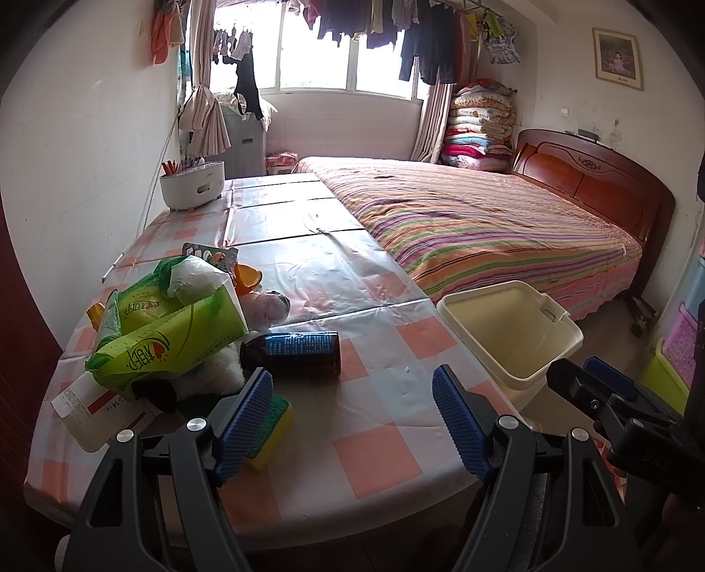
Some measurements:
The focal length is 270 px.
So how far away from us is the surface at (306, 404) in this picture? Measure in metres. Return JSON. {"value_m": 0.23}
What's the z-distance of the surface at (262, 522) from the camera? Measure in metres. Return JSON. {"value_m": 0.13}
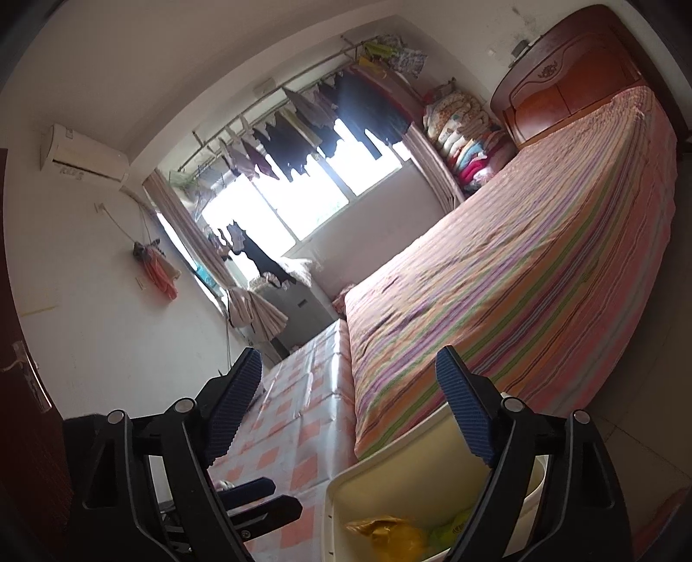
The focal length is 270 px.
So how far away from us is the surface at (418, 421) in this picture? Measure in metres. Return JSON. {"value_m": 0.34}
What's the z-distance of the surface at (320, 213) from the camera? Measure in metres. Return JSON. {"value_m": 2.88}
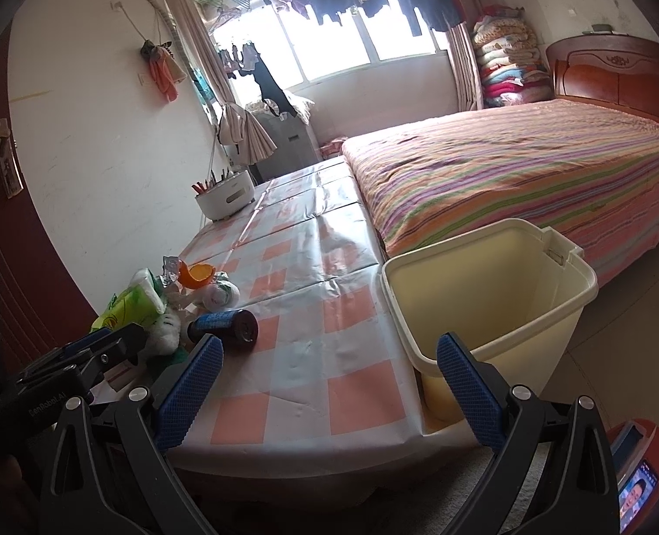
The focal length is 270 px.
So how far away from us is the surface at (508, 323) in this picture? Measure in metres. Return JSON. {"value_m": 0.34}
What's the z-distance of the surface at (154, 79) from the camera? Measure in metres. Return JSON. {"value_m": 0.92}
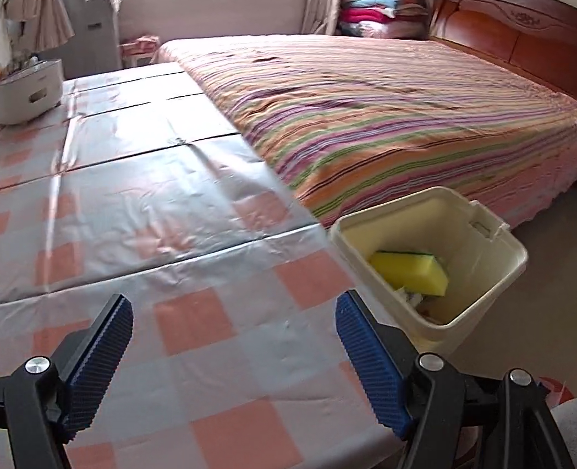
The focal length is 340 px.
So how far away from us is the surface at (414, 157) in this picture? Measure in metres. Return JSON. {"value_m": 0.52}
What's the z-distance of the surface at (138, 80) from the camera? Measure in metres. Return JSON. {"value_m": 0.79}
